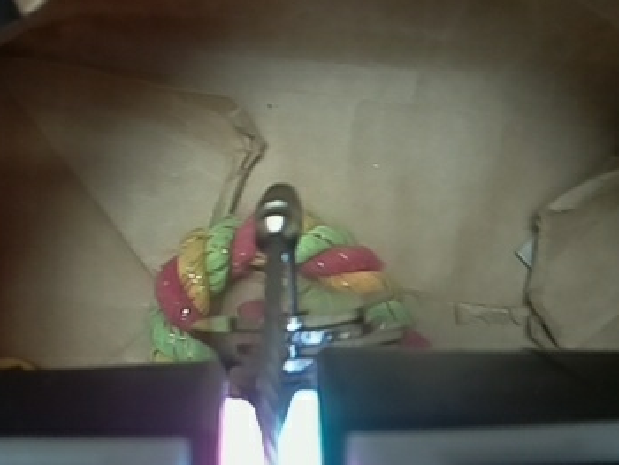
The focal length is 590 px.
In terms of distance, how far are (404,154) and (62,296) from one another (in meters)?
0.118

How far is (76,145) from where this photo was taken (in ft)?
0.588

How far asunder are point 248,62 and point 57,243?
0.276ft

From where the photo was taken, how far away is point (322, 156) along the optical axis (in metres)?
0.188

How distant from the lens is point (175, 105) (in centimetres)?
18.0

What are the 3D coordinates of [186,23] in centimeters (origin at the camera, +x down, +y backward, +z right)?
(-6.5, -17.5, -3.8)

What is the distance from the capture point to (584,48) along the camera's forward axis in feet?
0.597

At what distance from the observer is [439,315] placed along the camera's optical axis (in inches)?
7.63

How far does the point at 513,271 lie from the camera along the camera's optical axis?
19.4 cm

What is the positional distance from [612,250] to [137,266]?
0.152 m

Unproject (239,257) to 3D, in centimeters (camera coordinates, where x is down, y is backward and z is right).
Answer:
(0.7, -16.8, -2.0)

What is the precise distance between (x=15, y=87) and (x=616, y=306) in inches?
8.14

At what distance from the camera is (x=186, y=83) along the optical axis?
0.592 feet

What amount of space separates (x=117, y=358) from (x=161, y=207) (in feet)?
0.164

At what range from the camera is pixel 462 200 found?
191 millimetres

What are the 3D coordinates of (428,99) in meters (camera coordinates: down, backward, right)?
(-0.042, -0.187, 0.038)

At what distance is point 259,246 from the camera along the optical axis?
17.0 centimetres

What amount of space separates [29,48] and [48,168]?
0.128 feet
